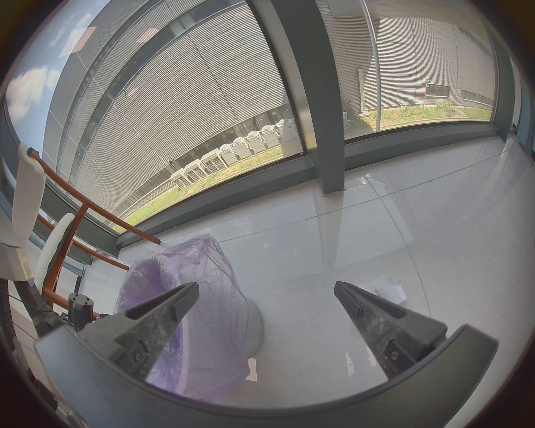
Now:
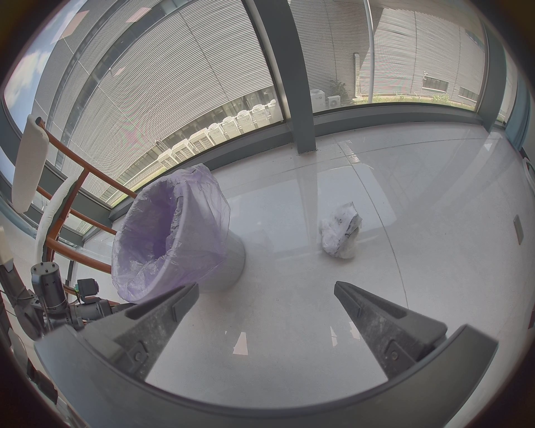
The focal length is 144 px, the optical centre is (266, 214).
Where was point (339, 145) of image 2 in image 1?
[370, 183]
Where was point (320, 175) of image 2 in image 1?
[351, 224]
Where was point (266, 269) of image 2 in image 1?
[288, 343]
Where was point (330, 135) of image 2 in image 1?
[357, 169]
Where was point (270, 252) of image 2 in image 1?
[294, 324]
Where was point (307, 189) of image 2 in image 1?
[337, 244]
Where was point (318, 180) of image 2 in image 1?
[350, 232]
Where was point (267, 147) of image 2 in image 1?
[286, 185]
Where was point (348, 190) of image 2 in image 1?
[385, 245]
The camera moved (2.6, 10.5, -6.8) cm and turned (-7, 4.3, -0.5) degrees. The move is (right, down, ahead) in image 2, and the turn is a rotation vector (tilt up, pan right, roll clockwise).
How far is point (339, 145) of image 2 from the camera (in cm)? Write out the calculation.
In image 1: (370, 183)
Lens distortion: too large to triangulate
Estimated depth ~ 44.1 cm
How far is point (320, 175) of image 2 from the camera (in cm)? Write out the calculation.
In image 1: (351, 224)
Lens distortion: too large to triangulate
Estimated depth ~ 41.2 cm
